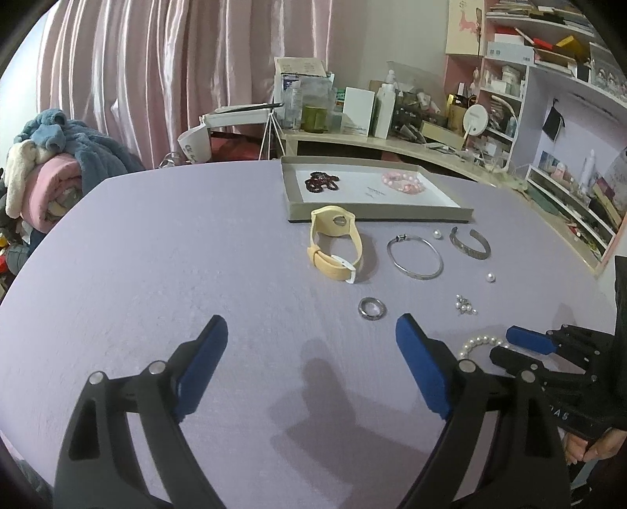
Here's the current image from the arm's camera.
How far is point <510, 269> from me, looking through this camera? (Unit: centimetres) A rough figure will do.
26 cm
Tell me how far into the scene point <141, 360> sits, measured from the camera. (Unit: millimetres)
138 mm
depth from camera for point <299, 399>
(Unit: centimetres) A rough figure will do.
14 cm
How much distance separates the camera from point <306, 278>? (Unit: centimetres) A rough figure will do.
22 cm
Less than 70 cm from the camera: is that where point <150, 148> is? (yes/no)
no
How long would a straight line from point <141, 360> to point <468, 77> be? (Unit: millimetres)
1742 mm
